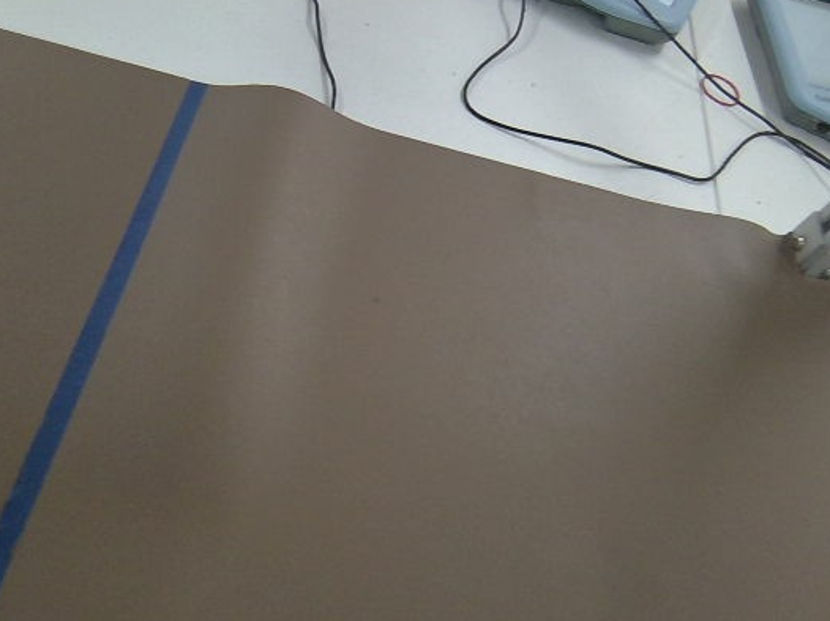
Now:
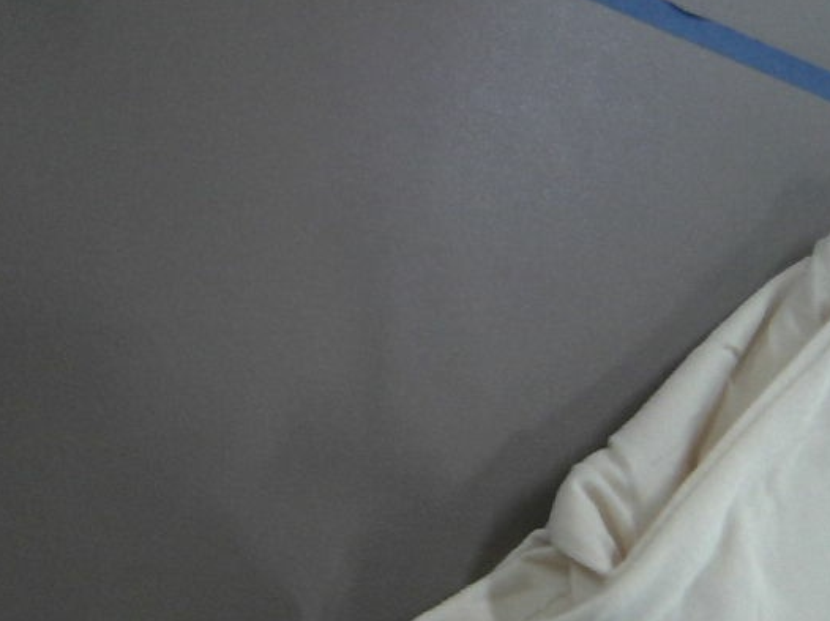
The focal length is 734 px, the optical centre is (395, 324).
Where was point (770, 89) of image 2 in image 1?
out of view
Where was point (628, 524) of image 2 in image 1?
out of view
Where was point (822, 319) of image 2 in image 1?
out of view
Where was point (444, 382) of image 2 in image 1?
out of view
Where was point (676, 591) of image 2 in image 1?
out of view
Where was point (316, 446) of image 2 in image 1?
out of view
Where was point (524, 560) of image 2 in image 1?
out of view
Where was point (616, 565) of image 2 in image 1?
out of view
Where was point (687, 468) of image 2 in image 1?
out of view
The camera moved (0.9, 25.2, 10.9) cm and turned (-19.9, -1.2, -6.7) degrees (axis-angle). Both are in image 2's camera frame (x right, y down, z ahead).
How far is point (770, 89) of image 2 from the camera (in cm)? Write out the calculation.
Same point in image 1: out of view, so can't triangulate
Estimated depth ≈ 21.6 cm
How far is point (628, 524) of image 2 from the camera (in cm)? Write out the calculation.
Same point in image 1: out of view, so can't triangulate
Estimated depth ≈ 17.1 cm
